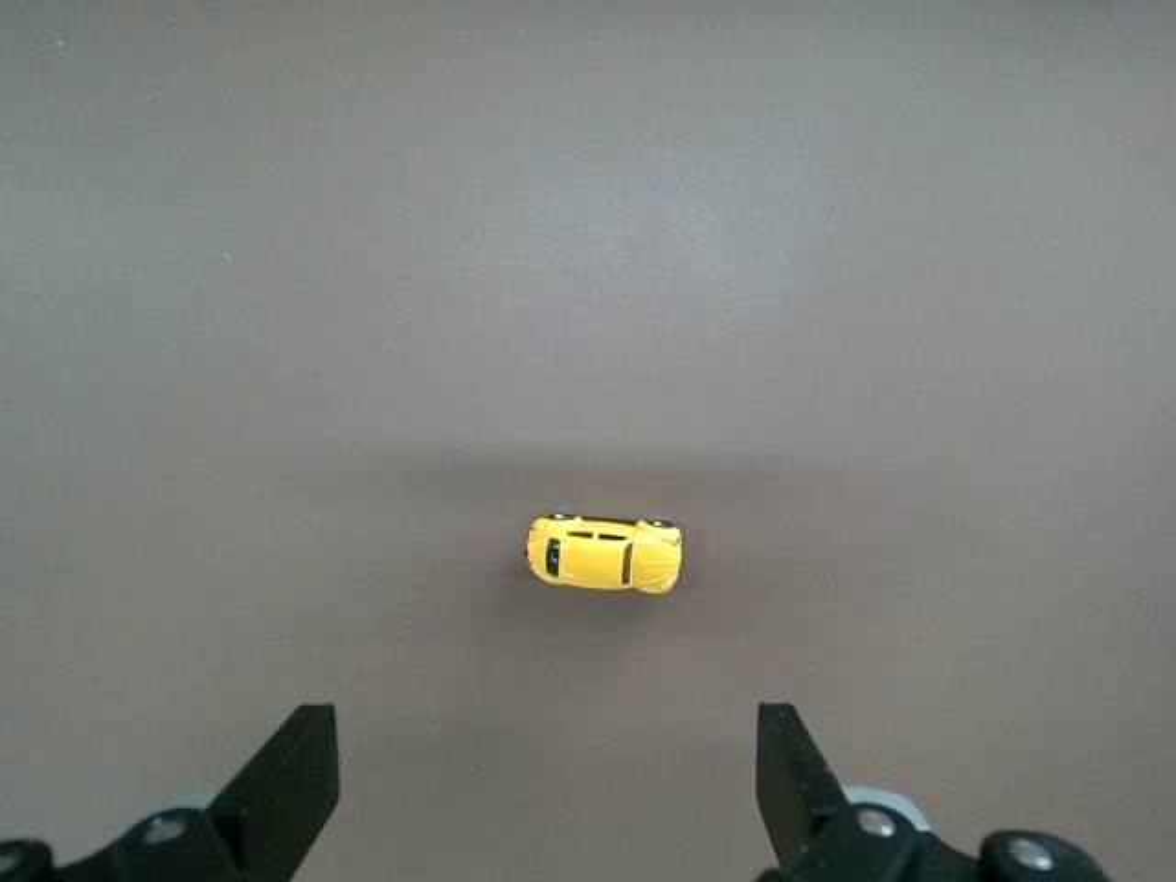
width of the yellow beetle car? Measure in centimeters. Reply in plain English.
4.6 cm wide.

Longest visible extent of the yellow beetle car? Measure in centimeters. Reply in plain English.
About 10.3 cm.

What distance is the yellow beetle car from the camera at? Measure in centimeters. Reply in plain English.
The depth is 46.8 cm.

